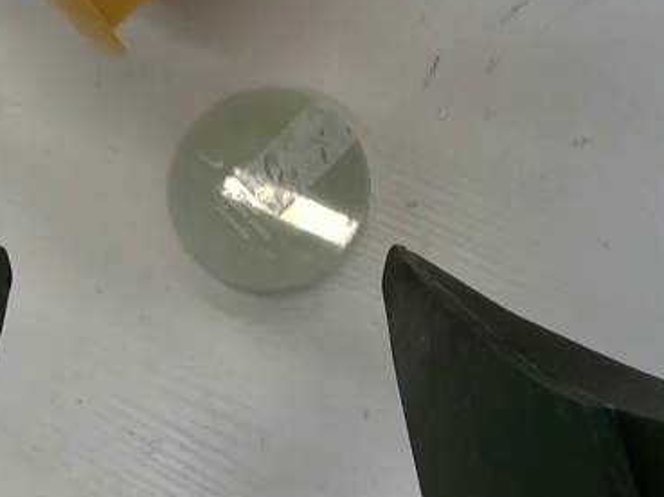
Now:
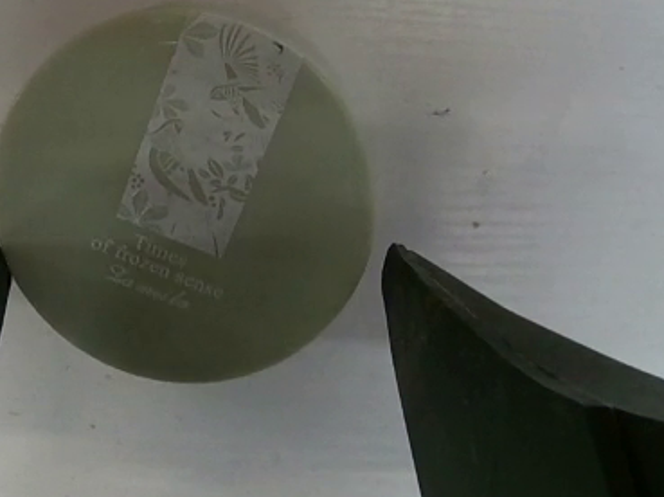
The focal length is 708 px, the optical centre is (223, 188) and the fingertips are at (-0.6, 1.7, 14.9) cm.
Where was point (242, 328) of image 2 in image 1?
[266, 260]
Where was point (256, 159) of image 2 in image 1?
[315, 177]
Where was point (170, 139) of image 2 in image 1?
[278, 151]
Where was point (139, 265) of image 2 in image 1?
[234, 206]
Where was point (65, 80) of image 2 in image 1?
[243, 107]
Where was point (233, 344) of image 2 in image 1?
[254, 265]
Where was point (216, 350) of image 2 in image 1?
[245, 266]
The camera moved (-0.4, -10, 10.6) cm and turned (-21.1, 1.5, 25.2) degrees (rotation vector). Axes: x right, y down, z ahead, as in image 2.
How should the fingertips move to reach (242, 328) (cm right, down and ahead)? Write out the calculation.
In image 1: (266, 260)
Lens distortion: small
With the camera's turn undone = (266, 260) rotated by (21.1, -1.5, -25.2) degrees = (218, -19)
Parallax in y = -19 - 328 = -347 px
Pixels from centre = -19 - 188 = -207 px
Depth = (focal length * move down - pixels from centre * move ahead) / parallax = (708 * (-10) - (-207) * 10.6) / (-347) = (-7080 - (-2194.2)) / (-347) = -4885.8 / (-347) = 14.1 cm
Right of the camera = (x - centre x) * depth / focal length = (242 - 223) * 14.1 / 708 = 0.4 cm
Down from the camera = (y - centre y) * depth / focal length = (328 - 188) * 14.1 / 708 = 2.8 cm
From the fingertips = (right, down, depth) - fingertips = (0.4, 2.8, 14.1) - (-0.6, 1.7, 14.9) = (1.0, 1.1, -0.8) cm
Between the fingers? yes
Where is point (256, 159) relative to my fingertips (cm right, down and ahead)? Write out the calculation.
In image 1: (315, 177)
Lens distortion: small
With the camera's turn undone = (315, 177) rotated by (21.1, -1.5, -25.2) degrees = (229, -127)
Parallax in y = -127 - 159 = -286 px
Pixels from centre = -127 - 188 = -315 px
Depth = (focal length * move down - pixels from centre * move ahead) / parallax = (708 * (-10) - (-315) * 10.6) / (-286) = (-7080 - (-3339)) / (-286) = -3741 / (-286) = 13.1 cm
Right of the camera = (x - centre x) * depth / focal length = (256 - 223) * 13.1 / 708 = 0.6 cm
Down from the camera = (y - centre y) * depth / focal length = (159 - 188) * 13.1 / 708 = -0.5 cm
From the fingertips = (right, down, depth) - fingertips = (0.6, -0.5, 13.1) - (-0.6, 1.7, 14.9) = (1.2, -2.2, -1.8) cm
Between the fingers? no
